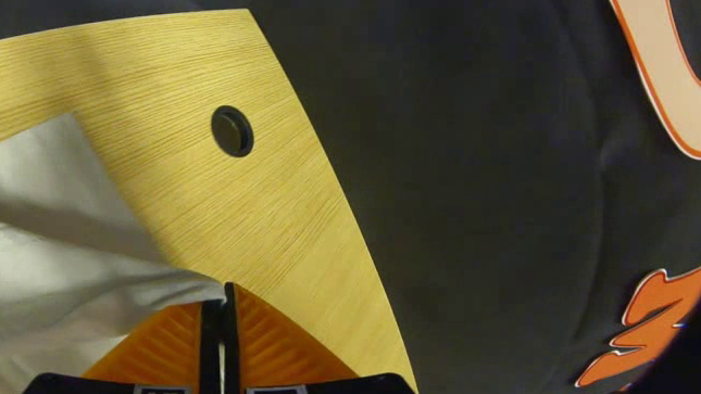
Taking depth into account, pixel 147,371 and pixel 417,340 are 0.501 meters apart.
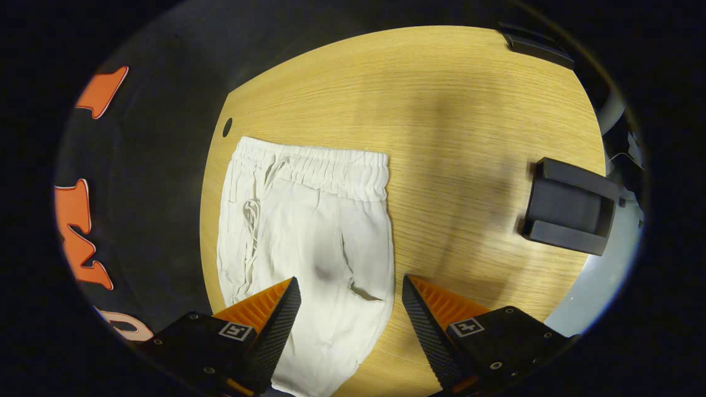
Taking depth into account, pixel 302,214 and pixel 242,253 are 0.170 meters apart.
